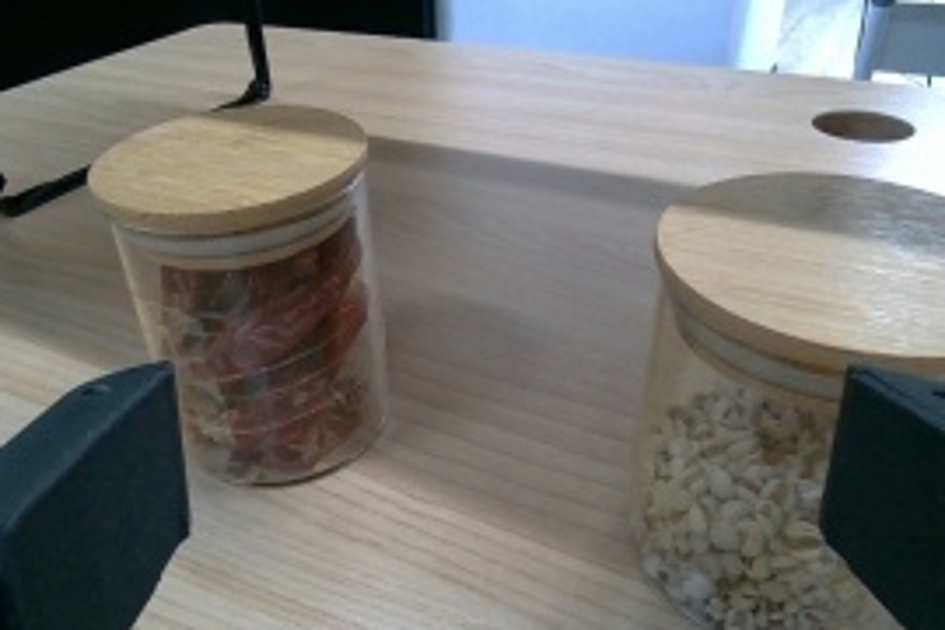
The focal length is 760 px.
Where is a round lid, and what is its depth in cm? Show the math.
Location: (222, 173)
Opposite edges: (93, 194), (366, 148)
Apparent span = √((366 - 93)² + (194 - 148)²) = 277 px
Real span ≈ 6.4 cm
Distance from the camera = focal length · real span / apparent span = 760 · 6.4 / 277 = 17.6 cm
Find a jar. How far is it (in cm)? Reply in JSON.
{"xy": [827, 271], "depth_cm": 13.3}
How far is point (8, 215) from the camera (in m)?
0.369
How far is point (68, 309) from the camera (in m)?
0.296
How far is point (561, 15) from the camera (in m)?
1.763
